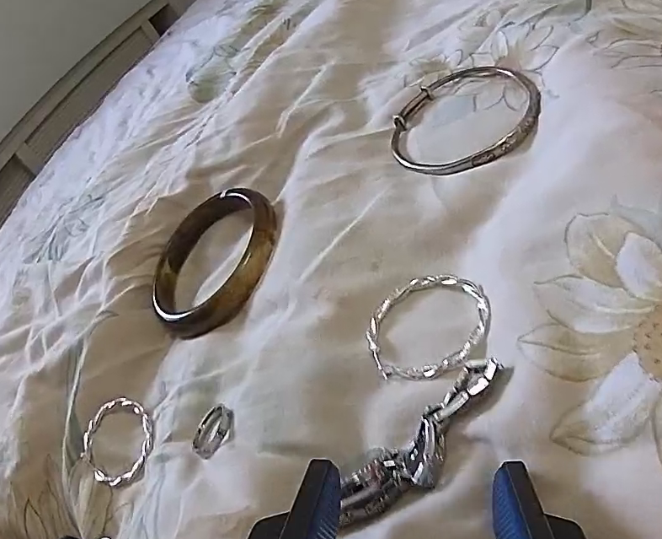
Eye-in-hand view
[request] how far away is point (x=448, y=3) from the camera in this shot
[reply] Roughly 31.6 centimetres.
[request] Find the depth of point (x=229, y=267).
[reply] Roughly 23.6 centimetres.
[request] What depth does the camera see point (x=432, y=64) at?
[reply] Roughly 26.5 centimetres.
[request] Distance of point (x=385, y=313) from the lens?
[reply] Roughly 17.0 centimetres.
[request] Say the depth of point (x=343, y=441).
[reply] Roughly 14.7 centimetres.
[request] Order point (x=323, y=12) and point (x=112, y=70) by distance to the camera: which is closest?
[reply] Point (x=323, y=12).
